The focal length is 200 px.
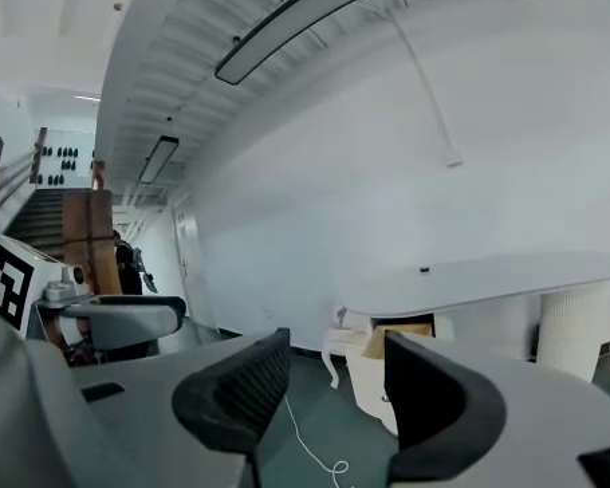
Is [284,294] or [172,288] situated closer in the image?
[284,294]

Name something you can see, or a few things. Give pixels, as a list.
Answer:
- open drawer (401,327)

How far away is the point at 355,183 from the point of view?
124.7 centimetres

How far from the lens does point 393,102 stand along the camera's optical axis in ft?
3.330

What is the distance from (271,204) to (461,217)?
144.5 cm

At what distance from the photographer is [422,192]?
3.262 ft

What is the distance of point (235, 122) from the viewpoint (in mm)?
2049

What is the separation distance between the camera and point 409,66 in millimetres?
904

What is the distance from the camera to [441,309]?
0.522 meters

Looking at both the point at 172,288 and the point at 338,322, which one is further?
the point at 172,288

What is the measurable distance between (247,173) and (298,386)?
6.303ft

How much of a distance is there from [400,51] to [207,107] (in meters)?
1.910

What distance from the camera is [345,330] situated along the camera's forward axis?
118.0 cm

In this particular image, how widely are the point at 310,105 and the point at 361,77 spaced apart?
0.457 m

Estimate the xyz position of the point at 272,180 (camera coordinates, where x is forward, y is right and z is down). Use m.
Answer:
(1.722, -0.289, -0.555)

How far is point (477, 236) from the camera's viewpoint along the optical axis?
83.6cm

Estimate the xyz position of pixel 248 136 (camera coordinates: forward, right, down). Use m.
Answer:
(1.903, -0.601, -1.096)

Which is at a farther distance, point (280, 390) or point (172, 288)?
point (172, 288)
